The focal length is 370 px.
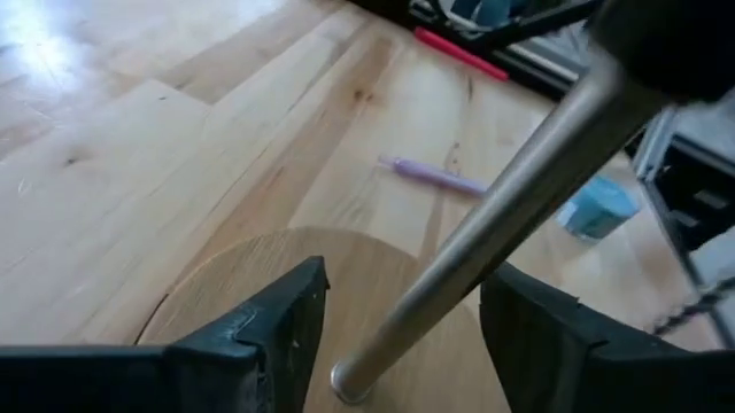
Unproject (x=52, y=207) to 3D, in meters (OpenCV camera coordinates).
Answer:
(-0.145, -0.001, 0.168)

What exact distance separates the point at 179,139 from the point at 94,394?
218 mm

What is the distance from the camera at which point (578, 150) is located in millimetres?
61

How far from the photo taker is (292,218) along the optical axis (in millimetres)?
213

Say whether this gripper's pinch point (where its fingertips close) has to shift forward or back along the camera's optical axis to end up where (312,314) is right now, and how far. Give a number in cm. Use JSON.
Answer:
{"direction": "back", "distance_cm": 2.3}

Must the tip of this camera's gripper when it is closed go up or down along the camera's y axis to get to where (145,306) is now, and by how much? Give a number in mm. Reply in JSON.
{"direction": "down", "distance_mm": 22}

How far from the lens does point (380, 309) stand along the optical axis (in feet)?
0.64

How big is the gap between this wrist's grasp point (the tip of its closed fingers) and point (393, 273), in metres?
0.10

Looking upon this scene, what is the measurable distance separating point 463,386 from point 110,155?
0.22m

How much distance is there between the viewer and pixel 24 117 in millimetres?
195

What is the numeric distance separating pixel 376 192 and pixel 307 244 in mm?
71

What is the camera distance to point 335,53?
0.38 m

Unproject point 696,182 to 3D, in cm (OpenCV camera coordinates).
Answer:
(45.8, -3.7, 51.6)

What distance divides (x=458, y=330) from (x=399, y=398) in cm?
5.4

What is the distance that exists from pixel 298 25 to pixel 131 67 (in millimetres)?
189

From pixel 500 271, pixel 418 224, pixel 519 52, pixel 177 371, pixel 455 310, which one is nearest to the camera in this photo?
pixel 177 371

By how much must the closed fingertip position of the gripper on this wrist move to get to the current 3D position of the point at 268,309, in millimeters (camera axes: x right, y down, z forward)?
(-30, 0, -39)

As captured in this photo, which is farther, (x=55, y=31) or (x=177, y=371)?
(x=55, y=31)

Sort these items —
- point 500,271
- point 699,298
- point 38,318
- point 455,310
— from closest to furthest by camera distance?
point 500,271 < point 38,318 < point 455,310 < point 699,298

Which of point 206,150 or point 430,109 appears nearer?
point 206,150

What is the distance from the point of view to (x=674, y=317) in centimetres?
27.8

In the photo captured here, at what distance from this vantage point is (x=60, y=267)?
0.500 ft

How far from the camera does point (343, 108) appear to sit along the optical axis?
1.028 ft

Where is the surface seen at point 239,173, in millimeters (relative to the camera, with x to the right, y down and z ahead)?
(-78, -21, 222)

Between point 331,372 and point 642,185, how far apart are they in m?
0.43

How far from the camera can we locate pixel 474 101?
41.8 centimetres

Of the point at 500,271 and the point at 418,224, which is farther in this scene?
the point at 418,224
